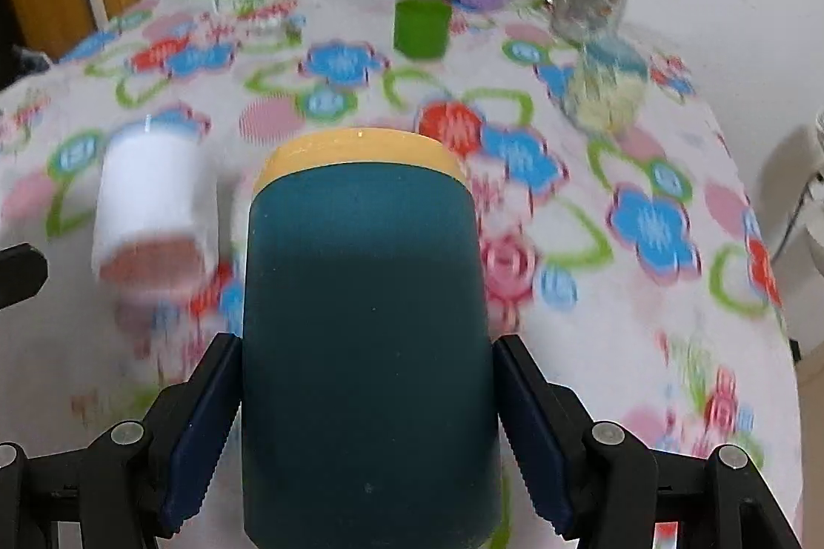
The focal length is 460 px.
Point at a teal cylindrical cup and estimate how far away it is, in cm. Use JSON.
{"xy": [369, 384], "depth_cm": 8.8}
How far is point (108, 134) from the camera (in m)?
0.315
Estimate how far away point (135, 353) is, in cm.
20.5
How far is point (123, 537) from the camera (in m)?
0.050
